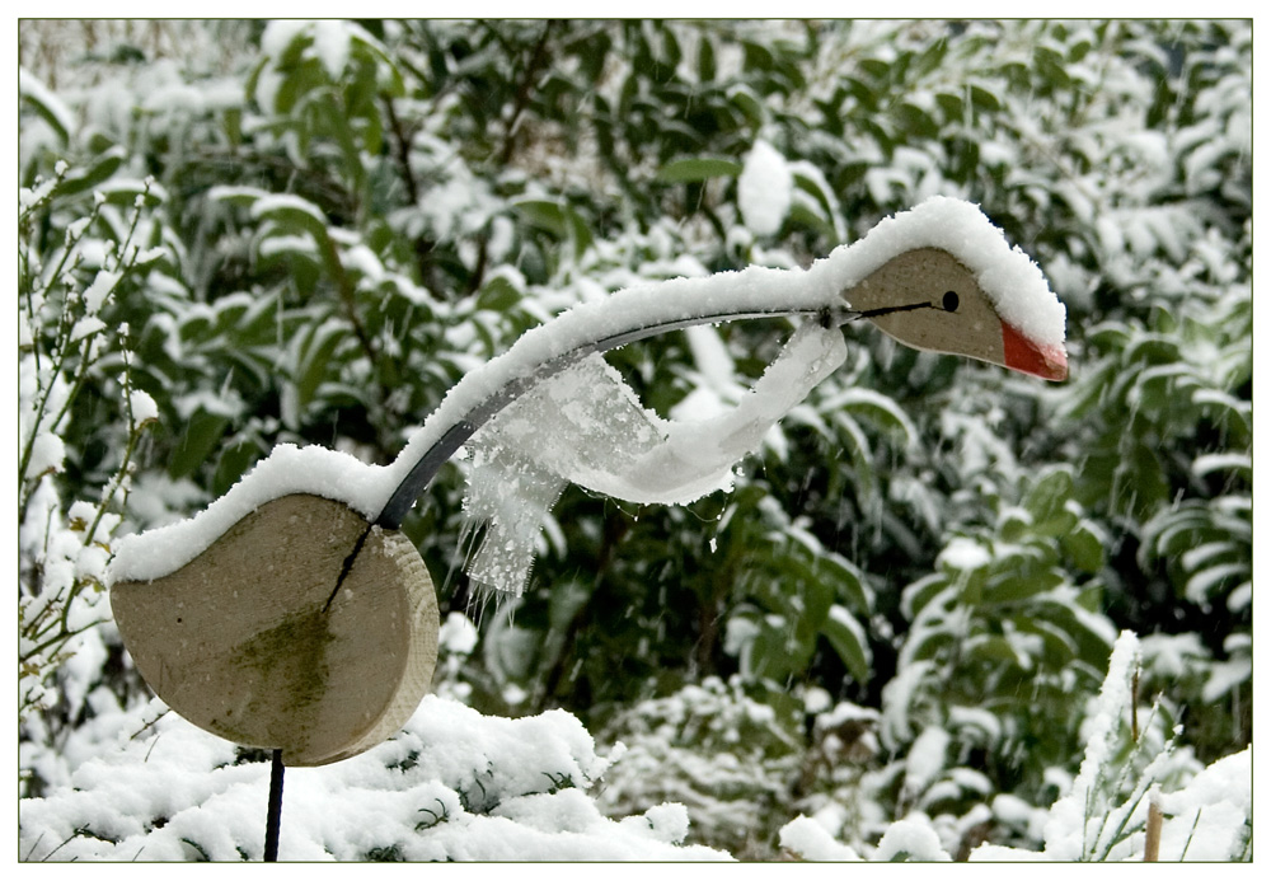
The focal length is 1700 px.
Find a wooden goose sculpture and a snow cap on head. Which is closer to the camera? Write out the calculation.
Wooden goose sculpture: at (339, 557), depth ~ 101.4 cm
Snow cap on head: at (978, 257), depth ~ 89.5 cm
Depths: 89.5 < 101.4
Closer: snow cap on head
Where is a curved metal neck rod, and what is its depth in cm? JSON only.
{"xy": [554, 368], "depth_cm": 97.7}
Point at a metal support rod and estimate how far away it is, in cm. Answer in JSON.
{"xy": [273, 810], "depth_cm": 111.4}
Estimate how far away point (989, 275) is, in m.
0.89
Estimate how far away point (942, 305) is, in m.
0.91
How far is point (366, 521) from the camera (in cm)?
101.2
